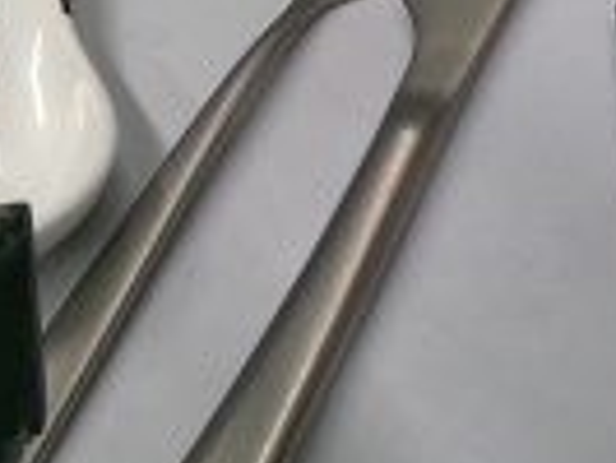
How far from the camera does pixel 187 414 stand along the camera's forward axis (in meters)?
0.15

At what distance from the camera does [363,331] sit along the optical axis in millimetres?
150

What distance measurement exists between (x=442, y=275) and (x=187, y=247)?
1.68 inches

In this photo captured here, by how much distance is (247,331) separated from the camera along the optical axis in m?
0.15

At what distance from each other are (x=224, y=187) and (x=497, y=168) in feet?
0.15

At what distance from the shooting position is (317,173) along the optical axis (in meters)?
0.17

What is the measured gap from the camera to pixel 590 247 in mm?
149

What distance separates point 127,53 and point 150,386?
75mm

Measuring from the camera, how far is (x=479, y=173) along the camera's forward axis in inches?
6.37

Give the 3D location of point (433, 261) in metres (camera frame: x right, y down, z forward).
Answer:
(0.020, 0.004, 0.154)

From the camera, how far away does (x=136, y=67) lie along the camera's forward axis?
19.7 centimetres

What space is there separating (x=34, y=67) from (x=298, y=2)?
0.05 metres

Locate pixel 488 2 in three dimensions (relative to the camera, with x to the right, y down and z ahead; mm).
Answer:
(33, -42, 178)

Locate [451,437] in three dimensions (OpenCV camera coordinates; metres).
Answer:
(0.020, 0.028, 0.137)

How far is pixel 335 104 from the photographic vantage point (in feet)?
0.58

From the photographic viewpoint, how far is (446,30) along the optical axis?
0.18 metres
